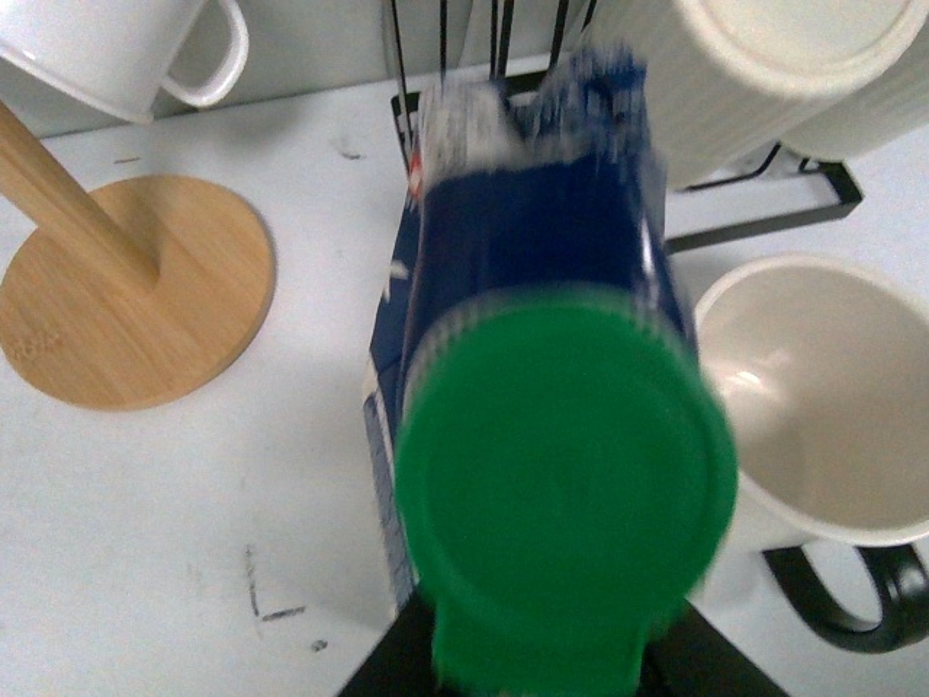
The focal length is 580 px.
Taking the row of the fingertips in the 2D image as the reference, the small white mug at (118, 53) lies above it.
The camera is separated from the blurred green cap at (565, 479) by 5.5 centimetres.
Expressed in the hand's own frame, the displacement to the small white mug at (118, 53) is 11.4 centimetres to the left, 6.2 centimetres up and 12.0 centimetres forward.
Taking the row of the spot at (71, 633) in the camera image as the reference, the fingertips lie above it.
